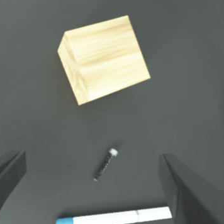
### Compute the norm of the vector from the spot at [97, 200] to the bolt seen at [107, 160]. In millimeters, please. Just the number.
34

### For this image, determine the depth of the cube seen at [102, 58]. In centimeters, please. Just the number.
16.2

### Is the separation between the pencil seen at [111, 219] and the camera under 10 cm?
no

